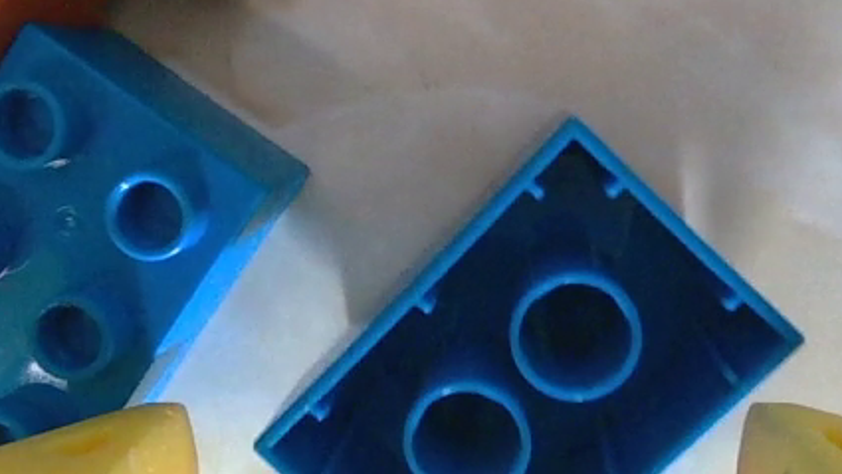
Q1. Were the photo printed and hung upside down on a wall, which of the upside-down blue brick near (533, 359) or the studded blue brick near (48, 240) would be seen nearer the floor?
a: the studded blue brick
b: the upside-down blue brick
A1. a

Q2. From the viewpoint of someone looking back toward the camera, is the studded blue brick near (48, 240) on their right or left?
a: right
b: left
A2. a

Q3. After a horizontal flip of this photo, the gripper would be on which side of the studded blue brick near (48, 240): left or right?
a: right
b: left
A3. b

